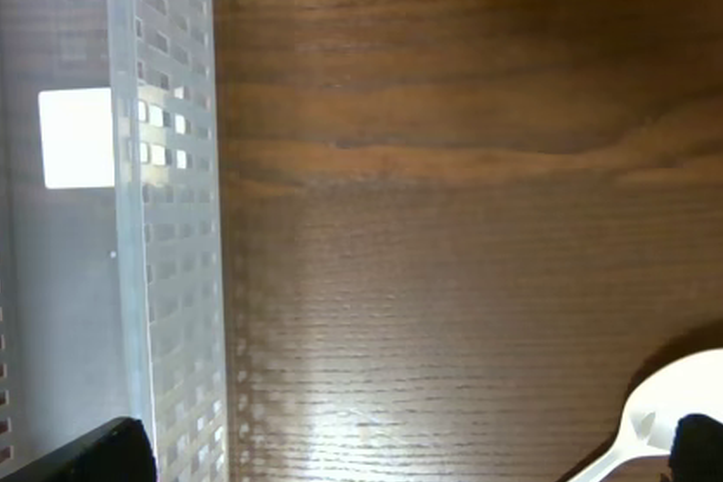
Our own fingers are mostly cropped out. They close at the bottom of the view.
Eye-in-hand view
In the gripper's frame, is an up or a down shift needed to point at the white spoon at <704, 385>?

Move the gripper down.

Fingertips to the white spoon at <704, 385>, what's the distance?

Something like 198 mm.

